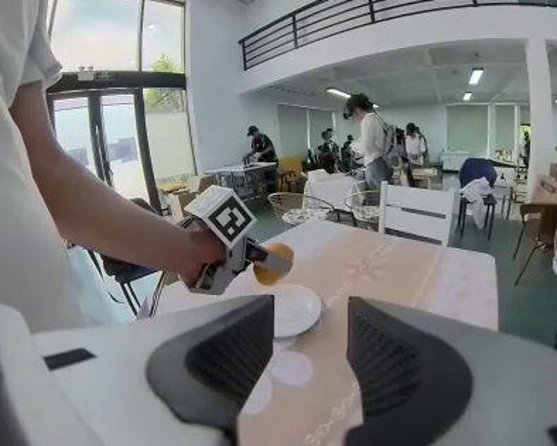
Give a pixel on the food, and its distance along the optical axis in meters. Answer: (x=267, y=277), 0.40 metres
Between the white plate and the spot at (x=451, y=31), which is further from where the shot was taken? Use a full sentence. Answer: Of the spot at (x=451, y=31) and the white plate, the camera is farther from the spot at (x=451, y=31).
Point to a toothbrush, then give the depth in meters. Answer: There isn't a toothbrush in this view.
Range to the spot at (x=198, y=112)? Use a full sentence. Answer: The distance from the camera to the spot at (x=198, y=112) is 3.97 metres.
